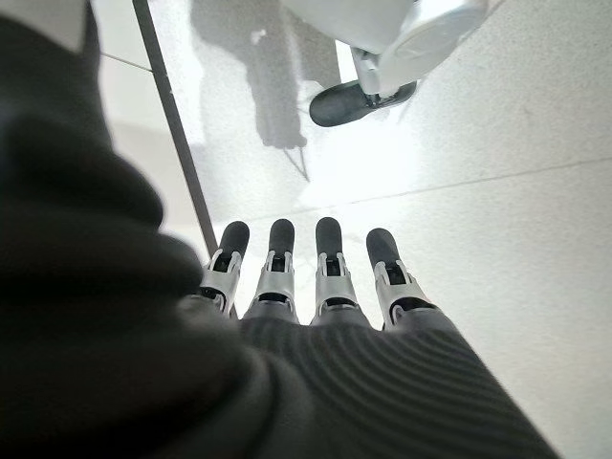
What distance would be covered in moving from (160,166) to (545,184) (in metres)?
0.637

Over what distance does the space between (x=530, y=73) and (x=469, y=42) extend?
10.9 cm

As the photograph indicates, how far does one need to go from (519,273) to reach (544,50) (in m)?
0.373

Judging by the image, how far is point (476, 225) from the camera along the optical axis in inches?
21.57

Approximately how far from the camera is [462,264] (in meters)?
0.564

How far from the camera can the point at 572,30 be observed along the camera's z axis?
0.470m

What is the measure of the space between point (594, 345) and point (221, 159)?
0.783m

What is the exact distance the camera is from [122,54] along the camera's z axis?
42.5cm

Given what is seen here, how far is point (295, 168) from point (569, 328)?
587 mm

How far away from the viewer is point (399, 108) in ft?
1.712

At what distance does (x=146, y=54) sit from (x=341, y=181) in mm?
384

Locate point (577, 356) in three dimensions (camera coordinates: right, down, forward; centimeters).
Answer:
(54.8, 27.3, 57.6)

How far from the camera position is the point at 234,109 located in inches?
21.93

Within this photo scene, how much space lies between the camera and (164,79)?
54.1cm

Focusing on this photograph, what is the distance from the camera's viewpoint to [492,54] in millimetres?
490

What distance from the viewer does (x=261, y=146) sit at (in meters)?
0.564

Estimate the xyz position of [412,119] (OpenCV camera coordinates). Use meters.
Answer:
(0.218, -0.160, 0.523)

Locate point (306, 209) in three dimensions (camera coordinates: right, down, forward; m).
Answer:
(0.040, -0.004, 0.577)
